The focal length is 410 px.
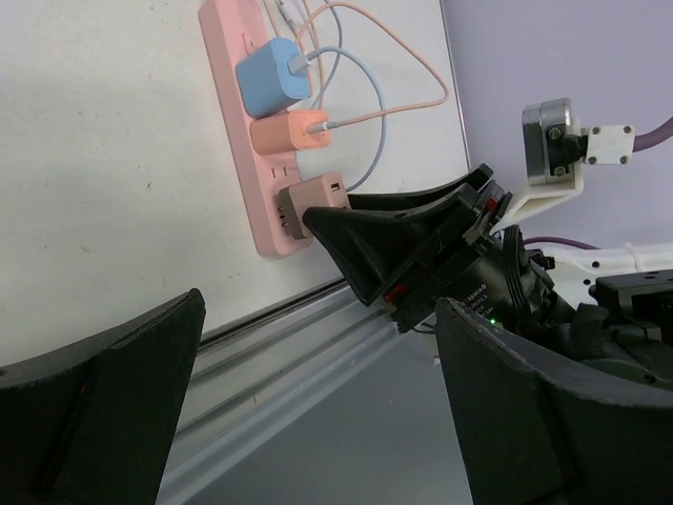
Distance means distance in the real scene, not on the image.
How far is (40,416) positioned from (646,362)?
217mm

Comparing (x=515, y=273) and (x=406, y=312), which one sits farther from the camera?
(x=406, y=312)

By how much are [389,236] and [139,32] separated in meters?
0.220

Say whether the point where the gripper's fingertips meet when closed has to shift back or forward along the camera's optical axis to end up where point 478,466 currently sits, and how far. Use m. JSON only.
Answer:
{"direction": "back", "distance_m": 0.045}

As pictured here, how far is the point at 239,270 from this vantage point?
12.87 inches

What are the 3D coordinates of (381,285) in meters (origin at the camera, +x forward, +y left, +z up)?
(0.268, -0.030, -0.020)

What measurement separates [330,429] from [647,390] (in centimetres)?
35.4

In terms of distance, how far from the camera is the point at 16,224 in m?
0.220

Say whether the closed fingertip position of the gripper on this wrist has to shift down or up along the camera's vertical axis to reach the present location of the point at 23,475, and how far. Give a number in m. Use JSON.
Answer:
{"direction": "down", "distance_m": 0.018}

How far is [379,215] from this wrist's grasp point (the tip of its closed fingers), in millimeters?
120

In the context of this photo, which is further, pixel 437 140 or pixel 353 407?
pixel 437 140

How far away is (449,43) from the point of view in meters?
0.679

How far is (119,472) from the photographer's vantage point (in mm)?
92

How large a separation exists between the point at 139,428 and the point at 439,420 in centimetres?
51.4

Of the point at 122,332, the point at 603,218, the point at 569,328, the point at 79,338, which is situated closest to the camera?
the point at 122,332

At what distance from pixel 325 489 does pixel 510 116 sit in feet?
2.099

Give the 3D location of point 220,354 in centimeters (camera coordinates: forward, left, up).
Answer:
(30.8, 8.6, -7.4)

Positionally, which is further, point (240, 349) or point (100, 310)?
point (240, 349)

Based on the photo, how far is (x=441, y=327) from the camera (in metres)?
0.140

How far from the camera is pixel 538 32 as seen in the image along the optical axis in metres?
0.645

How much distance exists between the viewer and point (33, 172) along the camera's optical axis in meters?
0.227

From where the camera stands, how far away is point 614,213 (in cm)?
64.2

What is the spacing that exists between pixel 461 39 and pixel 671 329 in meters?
0.655

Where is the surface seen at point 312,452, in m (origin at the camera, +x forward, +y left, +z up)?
(0.370, 0.020, -0.179)

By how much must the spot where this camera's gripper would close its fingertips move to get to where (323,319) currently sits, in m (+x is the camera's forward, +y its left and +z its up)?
(0.247, 0.005, -0.044)

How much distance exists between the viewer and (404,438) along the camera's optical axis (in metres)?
0.482

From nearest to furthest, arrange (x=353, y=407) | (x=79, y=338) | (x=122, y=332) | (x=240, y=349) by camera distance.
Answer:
(x=122, y=332), (x=79, y=338), (x=240, y=349), (x=353, y=407)
